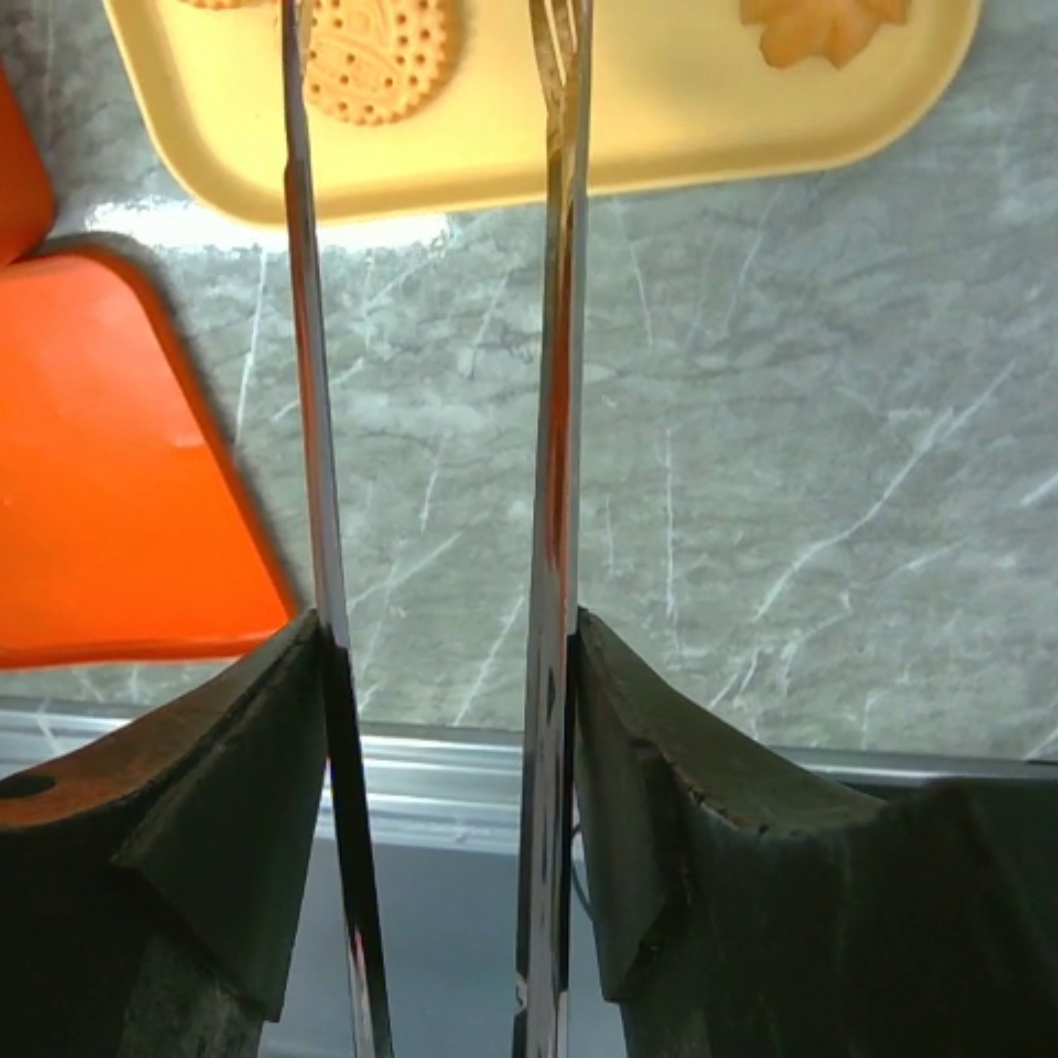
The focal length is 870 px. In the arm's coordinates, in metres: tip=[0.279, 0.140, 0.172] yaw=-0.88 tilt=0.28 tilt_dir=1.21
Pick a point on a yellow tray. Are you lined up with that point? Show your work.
Yellow tray: at (691, 104)
Where the gripper would land: (537, 287)
Offset right in the image ≈ 0.041 m
Offset up in the image ≈ 0.056 m
Image right, in the arm's axes = (cos(yaw), sin(yaw)) = (cos(-0.88), sin(-0.88)) = (0.637, -0.771)
Image up, in the arm's axes = (-sin(yaw), cos(yaw)) = (0.771, 0.637)
Move = offset right * image right + offset up * image up = 0.041 * (0.637, -0.771) + 0.056 * (0.771, 0.637) = (0.069, 0.004) m
Target = tip + move = (0.279, 0.140) + (0.069, 0.004) = (0.348, 0.144) m
Distance to move = sqrt(0.069^2 + 0.004^2) = 0.069 m
Lined up (within 0.02 m)? 0.069 >= 0.02, so no
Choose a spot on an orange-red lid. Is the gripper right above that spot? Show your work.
Orange-red lid: at (9, 439)
Where the gripper would land: (537, 287)
Offset right in the image ≈ -0.208 m
Offset up in the image ≈ -0.071 m
Image right, in the arm's axes = (cos(yaw), sin(yaw)) = (cos(-0.88), sin(-0.88)) = (0.637, -0.771)
Image up, in the arm's axes = (-sin(yaw), cos(yaw)) = (0.771, 0.637)
Move = offset right * image right + offset up * image up = -0.208 * (0.637, -0.771) + (-0.071) * (0.771, 0.637) = (-0.187, 0.115) m
Target = tip + move = (0.279, 0.140) + (-0.187, 0.115) = (0.092, 0.255) m
Distance to move = sqrt((-0.187)^2 + 0.115^2) = 0.220 m
Lined up (within 0.02 m)? 0.220 >= 0.02, so no
